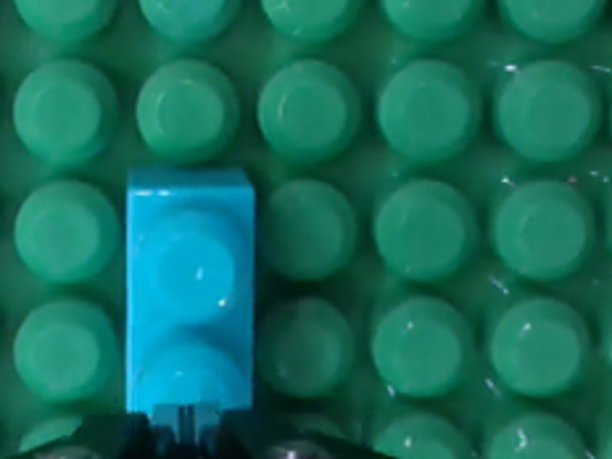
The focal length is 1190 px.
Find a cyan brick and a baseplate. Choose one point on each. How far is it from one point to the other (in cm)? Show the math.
Cyan brick: at (191, 288), depth ≈ 27.7 cm
Baseplate: at (544, 30), depth ≈ 31.0 cm
Gap across the image ≈ 11.0 cm
Depth gap = 31.0 - 27.7 = 3.3 cm
Distance = √(gap across the image² + depth gap²) = √(11.0² + 3.3²) = 11.5 cm
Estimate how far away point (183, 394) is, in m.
0.276
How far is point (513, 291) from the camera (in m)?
0.322
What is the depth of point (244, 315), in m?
0.283
